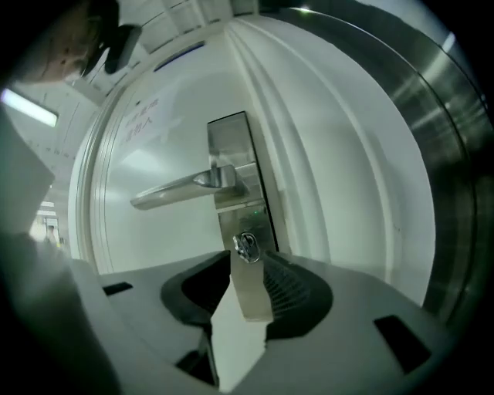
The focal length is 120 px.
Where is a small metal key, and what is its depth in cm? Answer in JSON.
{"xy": [247, 247], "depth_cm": 13.5}
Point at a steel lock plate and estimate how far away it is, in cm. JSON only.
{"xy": [238, 140], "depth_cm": 16.1}
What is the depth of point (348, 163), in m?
0.091
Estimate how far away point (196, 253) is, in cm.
15.9
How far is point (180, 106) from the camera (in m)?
0.212
